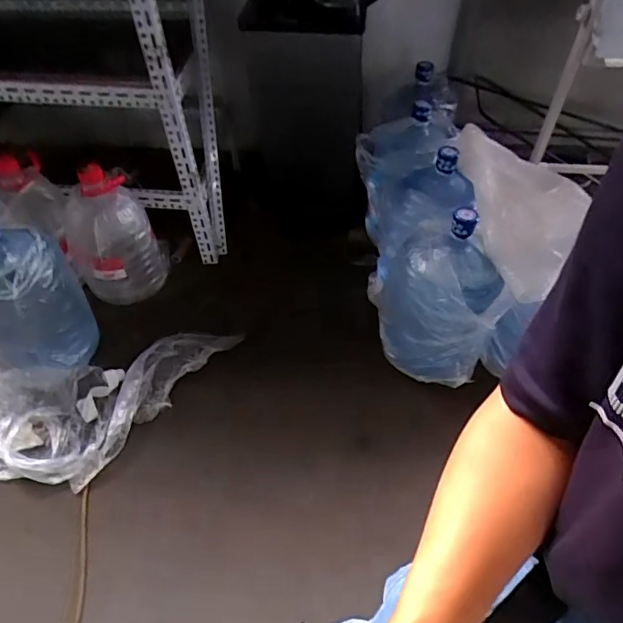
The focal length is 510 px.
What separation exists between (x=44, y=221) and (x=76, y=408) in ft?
1.818

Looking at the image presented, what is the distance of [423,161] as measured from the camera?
1.526 meters

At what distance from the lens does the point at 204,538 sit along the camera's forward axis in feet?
3.846

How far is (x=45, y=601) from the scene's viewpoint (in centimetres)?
126.9

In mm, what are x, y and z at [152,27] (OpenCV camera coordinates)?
(-370, -660, 1175)

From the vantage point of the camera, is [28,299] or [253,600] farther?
[28,299]

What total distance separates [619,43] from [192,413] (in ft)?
4.692

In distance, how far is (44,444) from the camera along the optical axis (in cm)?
126.2

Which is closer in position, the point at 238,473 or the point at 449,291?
the point at 449,291

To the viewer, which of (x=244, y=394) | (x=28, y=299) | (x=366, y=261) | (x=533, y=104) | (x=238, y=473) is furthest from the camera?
(x=533, y=104)

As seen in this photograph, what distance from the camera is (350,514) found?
50.61 inches

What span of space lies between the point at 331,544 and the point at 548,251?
846mm

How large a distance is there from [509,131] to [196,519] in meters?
1.762

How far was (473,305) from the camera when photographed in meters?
1.221

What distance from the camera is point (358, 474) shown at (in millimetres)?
1371

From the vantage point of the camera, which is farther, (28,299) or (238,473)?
(238,473)

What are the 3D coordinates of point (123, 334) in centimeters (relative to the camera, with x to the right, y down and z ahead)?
(-61.0, 7.6, 164.0)

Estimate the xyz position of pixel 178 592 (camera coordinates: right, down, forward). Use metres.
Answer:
(-0.280, 0.590, 1.062)

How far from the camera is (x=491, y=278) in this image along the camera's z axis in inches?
46.89

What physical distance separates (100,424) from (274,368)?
55.9 centimetres

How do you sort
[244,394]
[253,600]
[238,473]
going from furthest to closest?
1. [244,394]
2. [238,473]
3. [253,600]

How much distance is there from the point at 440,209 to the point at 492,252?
0.895ft

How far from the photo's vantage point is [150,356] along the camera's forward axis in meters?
1.462
